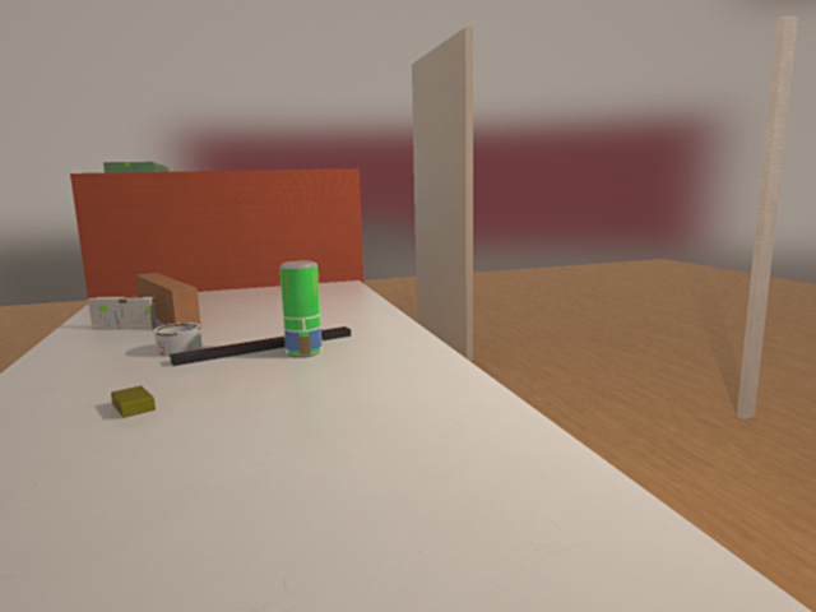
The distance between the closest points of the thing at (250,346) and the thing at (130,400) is 12.0 cm.
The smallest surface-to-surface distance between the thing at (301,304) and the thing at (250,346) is 1.9 cm.
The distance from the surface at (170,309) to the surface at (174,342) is 18.8 cm.
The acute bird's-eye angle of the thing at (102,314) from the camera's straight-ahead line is 82°.
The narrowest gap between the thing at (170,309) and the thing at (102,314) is 1.7 cm.
